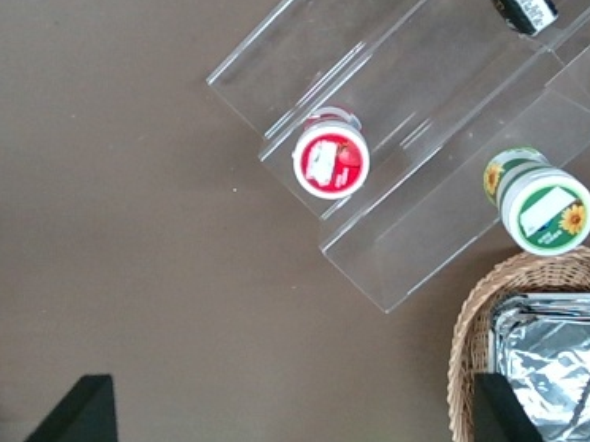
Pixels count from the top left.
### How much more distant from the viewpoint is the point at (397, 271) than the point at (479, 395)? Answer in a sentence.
In this image, the point at (397, 271) is behind the point at (479, 395) by roughly 16.0 in.

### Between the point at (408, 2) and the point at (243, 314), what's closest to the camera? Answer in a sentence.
Of the two, the point at (408, 2) and the point at (243, 314), the one nearest the camera is the point at (408, 2).

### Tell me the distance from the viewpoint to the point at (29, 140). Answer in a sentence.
The point at (29, 140) lies at roughly 24.5 in from the camera.

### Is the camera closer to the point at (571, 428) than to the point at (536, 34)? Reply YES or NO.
NO.

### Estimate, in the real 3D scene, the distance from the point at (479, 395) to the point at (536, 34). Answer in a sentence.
The straight-line distance between the point at (479, 395) and the point at (536, 34) is 14.4 in.

